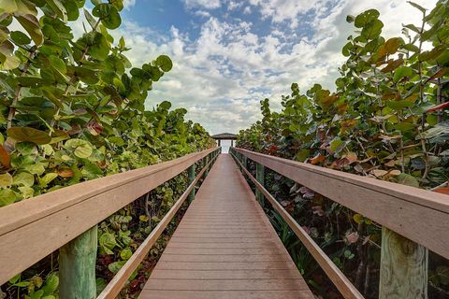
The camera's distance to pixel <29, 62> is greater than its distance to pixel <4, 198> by 0.32m.
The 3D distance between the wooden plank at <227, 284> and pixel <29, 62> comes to 2.14m.
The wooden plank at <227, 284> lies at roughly 2.66m from the camera.
